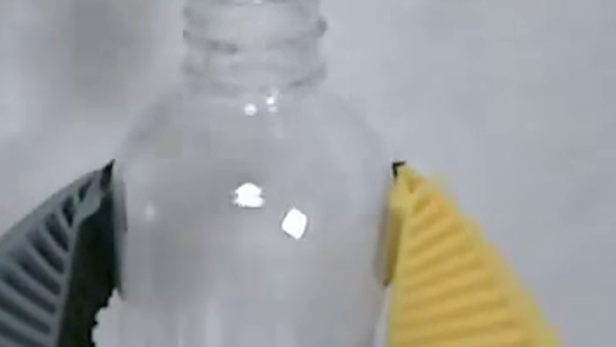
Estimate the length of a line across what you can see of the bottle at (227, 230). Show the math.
True size ≈ 3.9 cm
Edges: (123, 230), (378, 230)
Size in the image = 378 - 123 = 255 px
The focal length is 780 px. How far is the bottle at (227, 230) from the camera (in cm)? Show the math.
Depth = focal length × true size / size in the image = 780 × 3.9 / 255 = 11.9 cm
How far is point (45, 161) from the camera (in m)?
0.165
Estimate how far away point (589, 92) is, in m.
0.157
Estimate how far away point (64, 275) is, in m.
0.103
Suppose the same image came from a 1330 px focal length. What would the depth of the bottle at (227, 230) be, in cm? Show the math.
Depth = focal length × true size / size in the image = 1330 × 3.9 / 255 = 20.3 cm
